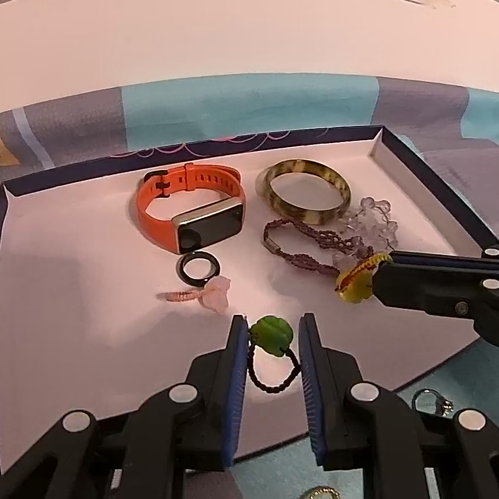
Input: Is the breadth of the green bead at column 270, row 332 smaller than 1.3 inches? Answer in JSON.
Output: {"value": true}
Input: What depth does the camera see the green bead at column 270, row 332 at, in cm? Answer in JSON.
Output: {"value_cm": 12.1}
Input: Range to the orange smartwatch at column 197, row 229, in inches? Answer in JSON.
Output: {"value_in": 7.5}
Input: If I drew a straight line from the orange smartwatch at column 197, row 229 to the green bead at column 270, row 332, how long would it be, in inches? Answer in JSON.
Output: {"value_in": 3.4}
